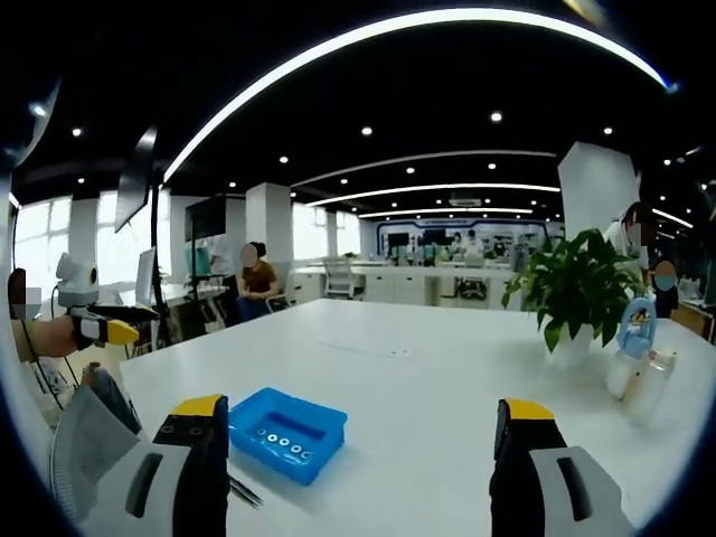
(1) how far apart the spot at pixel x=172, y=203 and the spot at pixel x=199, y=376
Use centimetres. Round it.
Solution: 458 cm or so.
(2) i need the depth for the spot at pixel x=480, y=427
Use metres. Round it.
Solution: It's about 0.30 m away.
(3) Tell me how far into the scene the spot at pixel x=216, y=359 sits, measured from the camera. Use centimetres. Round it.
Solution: Roughly 57 cm.
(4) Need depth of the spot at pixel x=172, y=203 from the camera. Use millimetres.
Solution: 3213 mm or so.
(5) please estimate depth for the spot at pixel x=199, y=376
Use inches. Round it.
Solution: Roughly 18 in.
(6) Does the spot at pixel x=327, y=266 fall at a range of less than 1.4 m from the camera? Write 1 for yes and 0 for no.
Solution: 0
